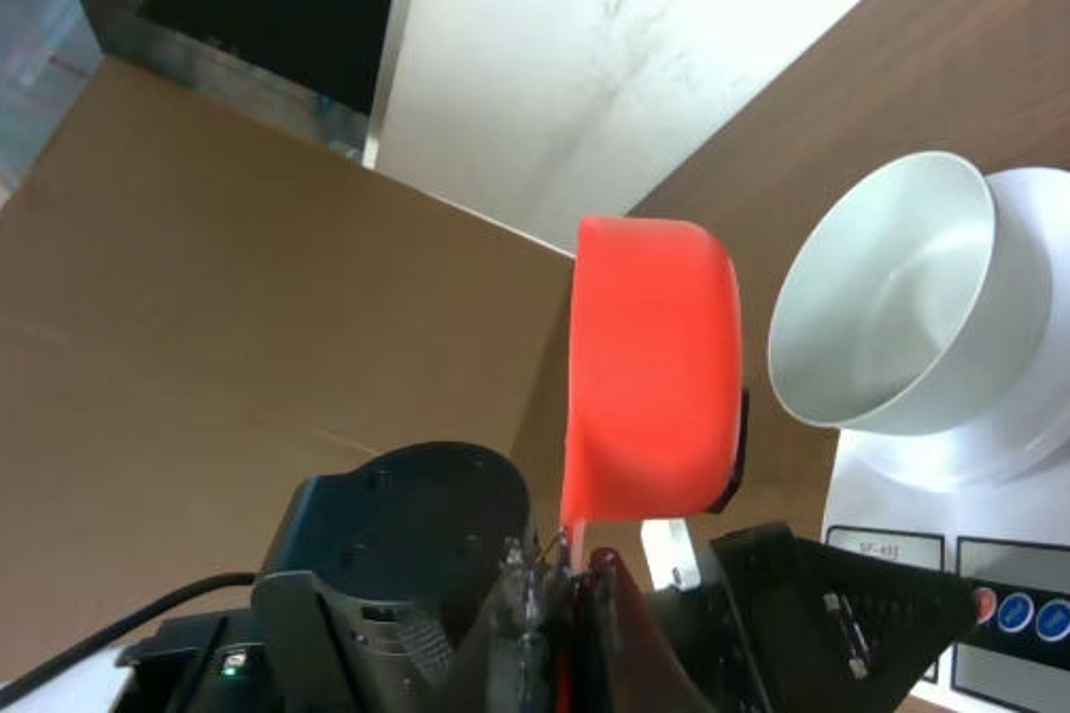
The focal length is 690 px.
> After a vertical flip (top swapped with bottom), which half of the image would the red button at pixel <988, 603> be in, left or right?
Right.
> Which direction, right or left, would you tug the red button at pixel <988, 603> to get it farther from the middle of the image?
Right.
